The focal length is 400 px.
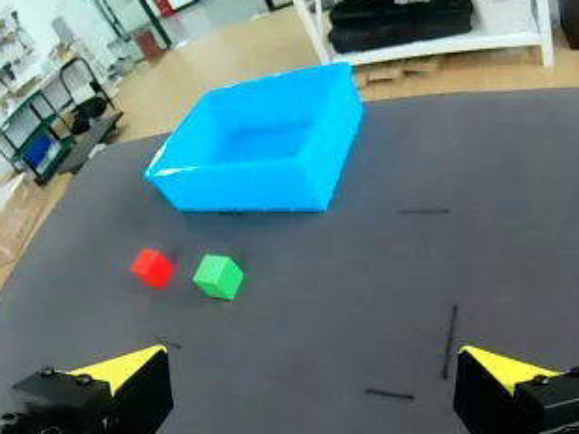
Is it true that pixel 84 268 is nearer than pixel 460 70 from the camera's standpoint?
Yes

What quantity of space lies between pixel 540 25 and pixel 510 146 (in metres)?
1.522

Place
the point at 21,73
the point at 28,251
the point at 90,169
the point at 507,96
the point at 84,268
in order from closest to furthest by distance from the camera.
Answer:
the point at 507,96
the point at 84,268
the point at 28,251
the point at 90,169
the point at 21,73

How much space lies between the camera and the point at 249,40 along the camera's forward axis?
120.27 inches

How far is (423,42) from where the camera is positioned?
1.667 metres

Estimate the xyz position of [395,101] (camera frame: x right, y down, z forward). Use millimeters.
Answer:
(128, -142, 462)

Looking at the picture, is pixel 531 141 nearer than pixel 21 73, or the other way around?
pixel 531 141

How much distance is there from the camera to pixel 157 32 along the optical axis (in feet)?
13.026

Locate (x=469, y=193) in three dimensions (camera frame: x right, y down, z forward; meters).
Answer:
(0.160, -0.021, 0.326)

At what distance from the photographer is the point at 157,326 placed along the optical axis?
0.391 m

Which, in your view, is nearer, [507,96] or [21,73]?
[507,96]

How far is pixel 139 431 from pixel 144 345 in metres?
0.324

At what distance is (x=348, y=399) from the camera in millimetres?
259

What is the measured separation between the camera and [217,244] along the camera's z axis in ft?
1.421

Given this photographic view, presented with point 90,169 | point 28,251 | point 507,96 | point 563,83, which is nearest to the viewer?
point 507,96

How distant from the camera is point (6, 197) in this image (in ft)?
9.398

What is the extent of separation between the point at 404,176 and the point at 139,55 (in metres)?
4.744

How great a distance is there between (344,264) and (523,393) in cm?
27.3

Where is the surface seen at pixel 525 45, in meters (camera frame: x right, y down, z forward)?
(1.142, -0.854, 1.563)

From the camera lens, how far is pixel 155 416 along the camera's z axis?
0.099m

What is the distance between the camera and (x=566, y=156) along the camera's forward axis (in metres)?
0.298

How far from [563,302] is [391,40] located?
1777 millimetres

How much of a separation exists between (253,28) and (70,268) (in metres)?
3.235
